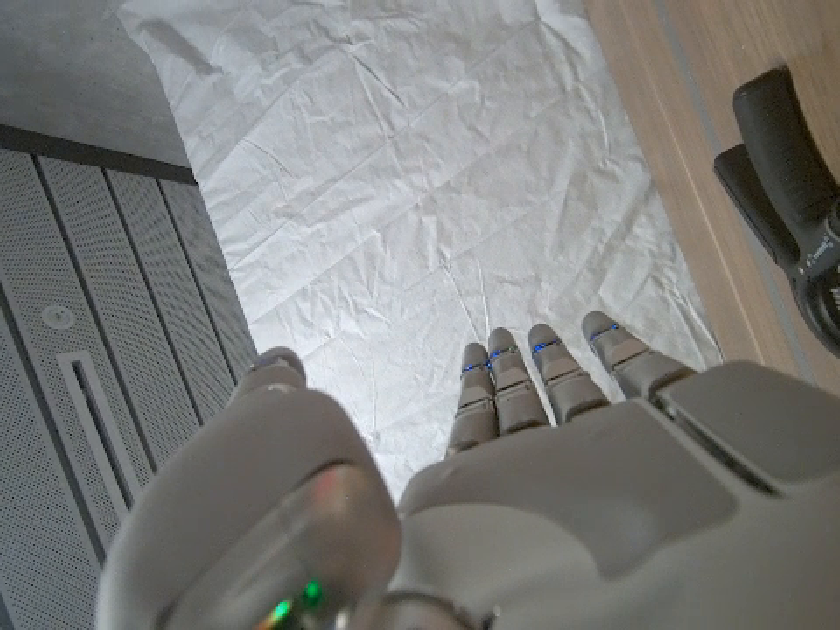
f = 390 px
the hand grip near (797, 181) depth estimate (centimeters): 21
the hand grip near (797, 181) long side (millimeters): 76
